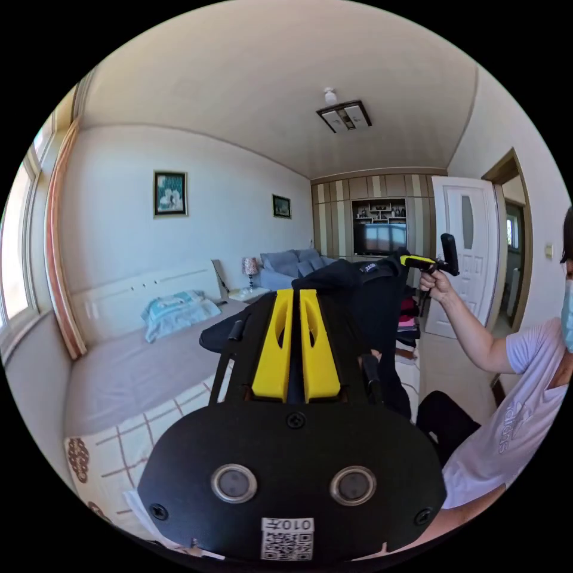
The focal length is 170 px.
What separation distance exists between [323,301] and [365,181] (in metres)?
4.756

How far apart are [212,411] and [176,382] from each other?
3.619ft

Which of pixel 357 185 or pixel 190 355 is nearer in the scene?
pixel 190 355

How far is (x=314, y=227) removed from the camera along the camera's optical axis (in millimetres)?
4392

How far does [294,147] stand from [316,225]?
85.93 inches

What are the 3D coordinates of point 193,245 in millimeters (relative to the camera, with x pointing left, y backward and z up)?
(1306, -2010, 655)

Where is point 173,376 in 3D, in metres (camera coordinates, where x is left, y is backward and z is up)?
(0.726, -0.832, -0.524)

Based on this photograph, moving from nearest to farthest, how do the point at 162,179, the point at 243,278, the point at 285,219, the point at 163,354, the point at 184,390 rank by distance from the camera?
the point at 184,390 < the point at 163,354 < the point at 162,179 < the point at 243,278 < the point at 285,219

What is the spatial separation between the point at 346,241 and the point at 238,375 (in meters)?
4.557

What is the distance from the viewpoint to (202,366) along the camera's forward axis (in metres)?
0.950

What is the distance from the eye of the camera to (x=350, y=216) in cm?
389.6

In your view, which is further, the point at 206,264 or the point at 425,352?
the point at 206,264

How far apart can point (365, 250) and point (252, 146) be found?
3551 mm

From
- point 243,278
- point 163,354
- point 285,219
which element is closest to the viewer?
point 163,354

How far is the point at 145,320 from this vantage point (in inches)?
57.23

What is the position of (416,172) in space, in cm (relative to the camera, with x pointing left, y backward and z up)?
(-305.7, -263.9, 288.5)

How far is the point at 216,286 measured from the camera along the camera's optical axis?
89.38 inches

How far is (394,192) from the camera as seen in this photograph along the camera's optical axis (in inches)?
123.91

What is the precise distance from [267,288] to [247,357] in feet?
8.606

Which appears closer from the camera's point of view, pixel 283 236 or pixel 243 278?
pixel 243 278

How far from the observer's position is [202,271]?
2125 mm

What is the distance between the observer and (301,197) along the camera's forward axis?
3.774 metres

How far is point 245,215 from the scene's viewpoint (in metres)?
2.619
